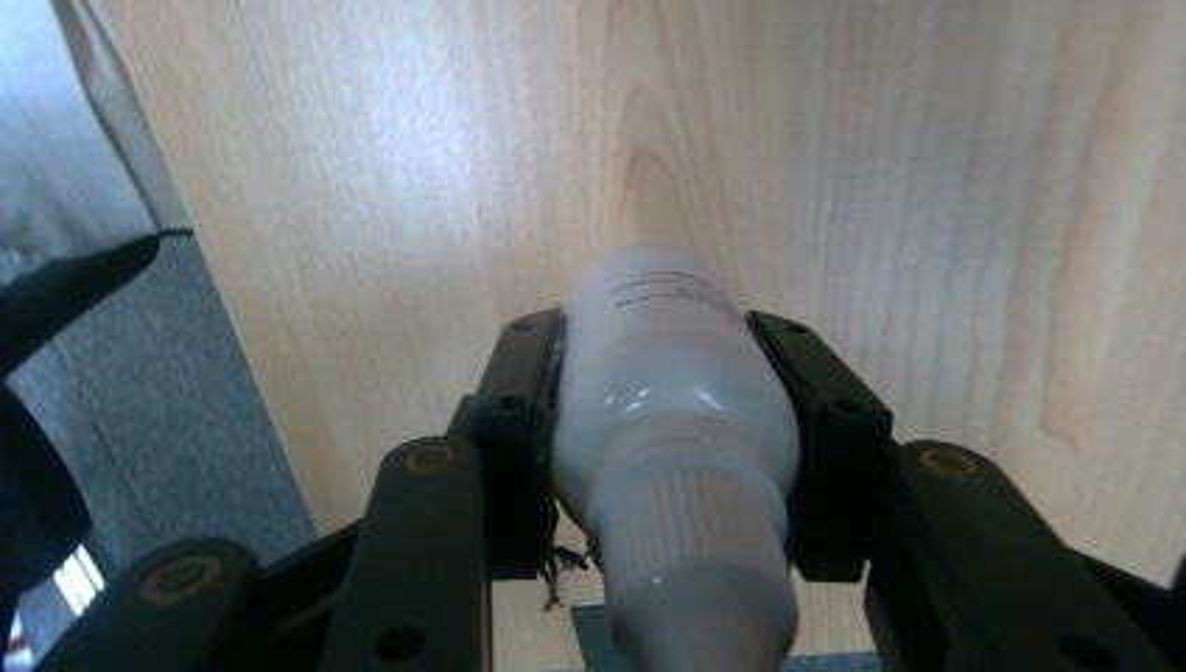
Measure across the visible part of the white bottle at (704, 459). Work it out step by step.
Real size ≈ 3.1 cm
Edge pixels: (555, 459), (795, 459)
Size in pixels = 795 − 555 = 240 px
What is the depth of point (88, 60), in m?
0.18
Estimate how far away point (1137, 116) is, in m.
0.15
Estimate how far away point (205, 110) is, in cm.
15.3
